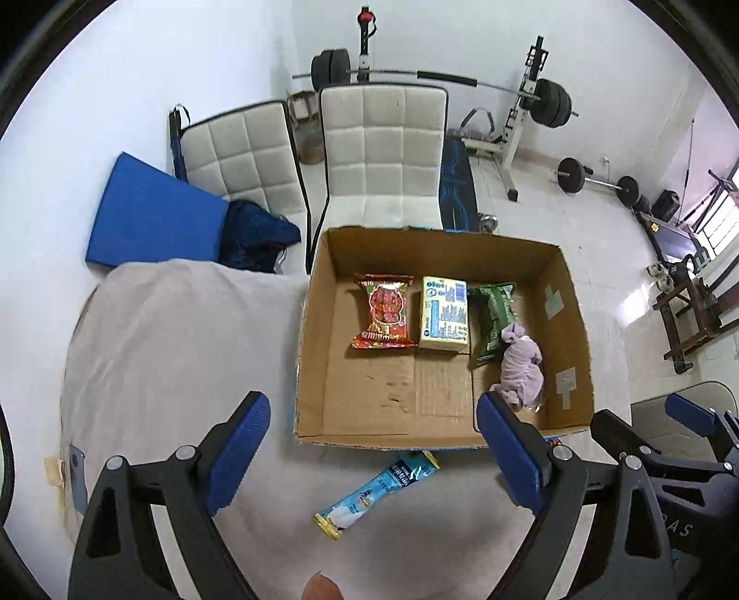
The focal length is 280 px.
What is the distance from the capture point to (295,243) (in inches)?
32.85

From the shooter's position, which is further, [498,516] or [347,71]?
[347,71]

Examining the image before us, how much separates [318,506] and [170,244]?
0.682 m

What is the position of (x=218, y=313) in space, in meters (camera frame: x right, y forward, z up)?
(-0.238, 0.401, -0.005)

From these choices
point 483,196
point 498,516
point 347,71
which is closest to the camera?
point 498,516

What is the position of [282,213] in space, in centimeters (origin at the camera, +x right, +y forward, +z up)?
(-29.7, 89.8, 32.6)

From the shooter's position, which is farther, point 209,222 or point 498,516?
point 209,222

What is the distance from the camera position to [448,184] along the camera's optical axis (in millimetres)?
1309

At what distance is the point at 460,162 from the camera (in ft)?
4.490

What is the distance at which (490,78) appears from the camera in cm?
117.0

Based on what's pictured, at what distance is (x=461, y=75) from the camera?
1.195 metres

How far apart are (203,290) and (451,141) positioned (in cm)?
160.5

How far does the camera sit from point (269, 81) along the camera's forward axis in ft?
3.373

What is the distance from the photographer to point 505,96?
1.250 metres

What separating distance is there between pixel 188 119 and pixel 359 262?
30.74 inches

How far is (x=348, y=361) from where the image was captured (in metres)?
0.374

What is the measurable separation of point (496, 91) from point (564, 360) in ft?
5.826
